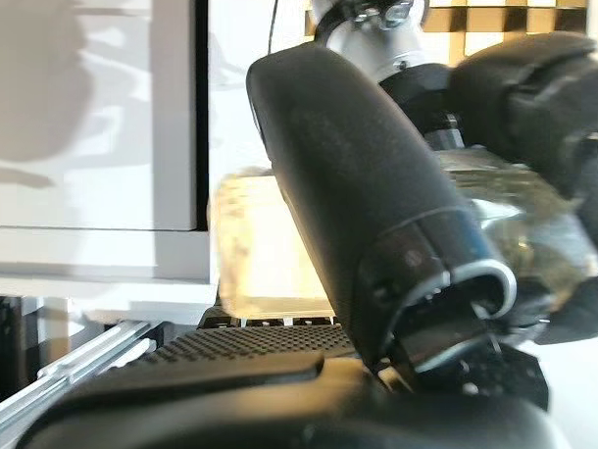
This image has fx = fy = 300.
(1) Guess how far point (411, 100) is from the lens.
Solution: 17.2 centimetres
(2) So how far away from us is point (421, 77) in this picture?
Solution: 17.2 centimetres
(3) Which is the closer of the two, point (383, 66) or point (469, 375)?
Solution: point (469, 375)
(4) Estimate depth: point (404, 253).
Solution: 4.9 centimetres
